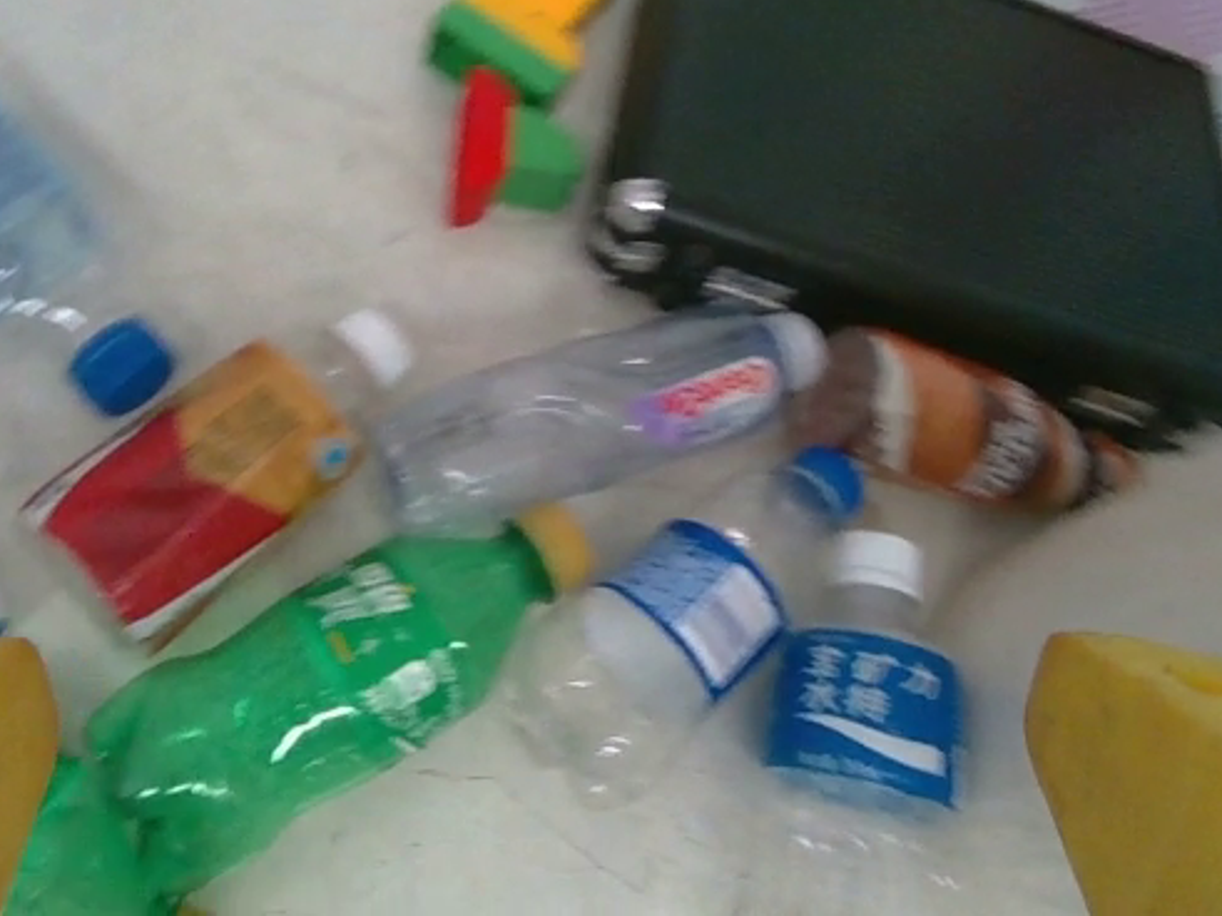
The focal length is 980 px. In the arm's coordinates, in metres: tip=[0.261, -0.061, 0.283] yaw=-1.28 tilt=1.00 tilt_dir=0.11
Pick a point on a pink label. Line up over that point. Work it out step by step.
Pink label: pixel (715, 399)
Going straight down, the gripper lands at: (312, 823)
Gap right in the image: about 0.127 m
Gap up in the image: about 0.137 m
Image right, in the arm's axes = (cos(yaw), sin(yaw)) = (cos(-1.28), sin(-1.28)) = (0.287, -0.958)
Image up, in the arm's axes = (-sin(yaw), cos(yaw)) = (0.958, 0.287)
Move = gap right * image right + gap up * image up = 0.127 * (0.287, -0.958) + 0.137 * (0.958, 0.287) = (0.168, -0.082) m
Target = tip + move = (0.261, -0.061) + (0.168, -0.082) = (0.429, -0.143) m
Distance to move = sqrt(0.168^2 + (-0.082)^2) = 0.187 m
Already lined up (within 0.02 m)? 0.187 >= 0.02, so no
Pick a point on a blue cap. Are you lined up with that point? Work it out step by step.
Blue cap: pixel (123, 369)
Going straight down, the gripper lands at: (312, 823)
Gap right in the image: about -0.079 m
Gap up in the image: about 0.131 m
Image right, in the arm's axes = (cos(yaw), sin(yaw)) = (cos(-1.28), sin(-1.28)) = (0.287, -0.958)
Image up, in the arm's axes = (-sin(yaw), cos(yaw)) = (0.958, 0.287)
Move = gap right * image right + gap up * image up = -0.079 * (0.287, -0.958) + 0.131 * (0.958, 0.287) = (0.103, 0.113) m
Target = tip + move = (0.261, -0.061) + (0.103, 0.113) = (0.364, 0.052) m
Distance to move = sqrt(0.103^2 + 0.113^2) = 0.153 m
Lined up (within 0.02 m)? 0.153 >= 0.02, so no
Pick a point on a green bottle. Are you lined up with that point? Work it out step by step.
Green bottle: pixel (319, 683)
Going straight down, the gripper lands at: (312, 823)
Gap right in the image: about -0.006 m
Gap up in the image: about 0.033 m
Image right, in the arm's axes = (cos(yaw), sin(yaw)) = (cos(-1.28), sin(-1.28)) = (0.287, -0.958)
Image up, in the arm's axes = (-sin(yaw), cos(yaw)) = (0.958, 0.287)
Move = gap right * image right + gap up * image up = -0.006 * (0.287, -0.958) + 0.033 * (0.958, 0.287) = (0.030, 0.015) m
Target = tip + move = (0.261, -0.061) + (0.030, 0.015) = (0.291, -0.046) m
Distance to move = sqrt(0.030^2 + 0.015^2) = 0.034 m
Lined up (within 0.02 m)? 0.034 >= 0.02, so no
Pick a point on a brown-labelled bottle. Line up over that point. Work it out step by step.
Brown-labelled bottle: pixel (969, 419)
Going straight down, the gripper lands at: (312, 823)
Gap right in the image: about 0.226 m
Gap up in the image: about 0.135 m
Image right, in the arm's axes = (cos(yaw), sin(yaw)) = (cos(-1.28), sin(-1.28)) = (0.287, -0.958)
Image up, in the arm's axes = (-sin(yaw), cos(yaw)) = (0.958, 0.287)
Move = gap right * image right + gap up * image up = 0.226 * (0.287, -0.958) + 0.135 * (0.958, 0.287) = (0.194, -0.178) m
Target = tip + move = (0.261, -0.061) + (0.194, -0.178) = (0.455, -0.239) m
Distance to move = sqrt(0.194^2 + (-0.178)^2) = 0.263 m
Already lined up (within 0.02 m)? 0.263 >= 0.02, so no
